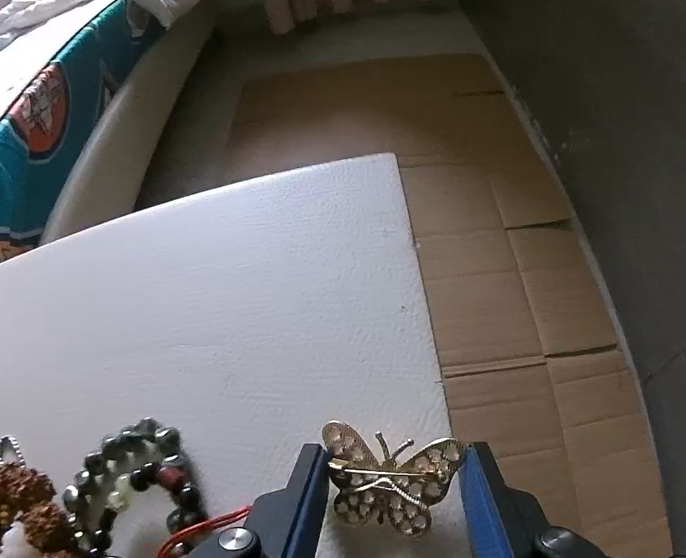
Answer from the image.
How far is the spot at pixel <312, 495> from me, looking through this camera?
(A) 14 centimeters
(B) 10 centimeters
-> B
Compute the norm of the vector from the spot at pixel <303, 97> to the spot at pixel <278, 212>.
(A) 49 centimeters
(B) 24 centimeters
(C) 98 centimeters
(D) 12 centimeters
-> C
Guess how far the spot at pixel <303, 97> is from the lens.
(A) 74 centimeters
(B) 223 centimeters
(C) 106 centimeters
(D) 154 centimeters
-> C
